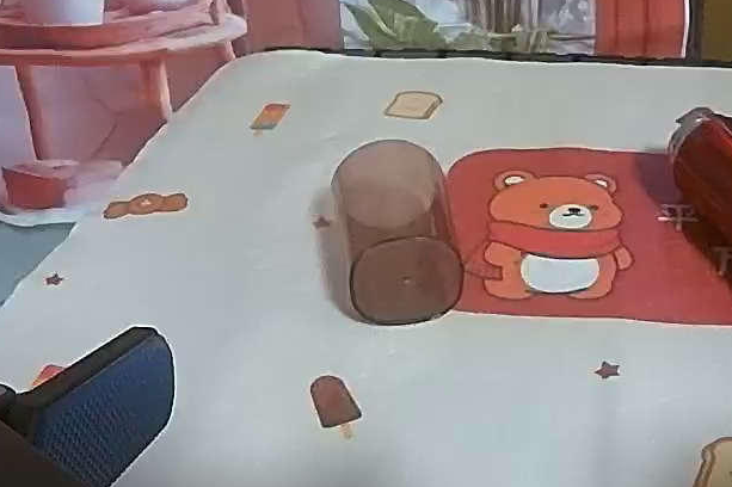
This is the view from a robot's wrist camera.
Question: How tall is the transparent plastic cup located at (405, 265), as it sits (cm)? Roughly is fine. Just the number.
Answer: 6

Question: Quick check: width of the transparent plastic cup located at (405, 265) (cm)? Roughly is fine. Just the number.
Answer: 6

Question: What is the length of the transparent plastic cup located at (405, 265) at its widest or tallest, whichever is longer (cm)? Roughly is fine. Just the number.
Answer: 11

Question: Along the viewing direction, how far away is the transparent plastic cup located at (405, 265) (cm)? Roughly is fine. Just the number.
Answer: 47

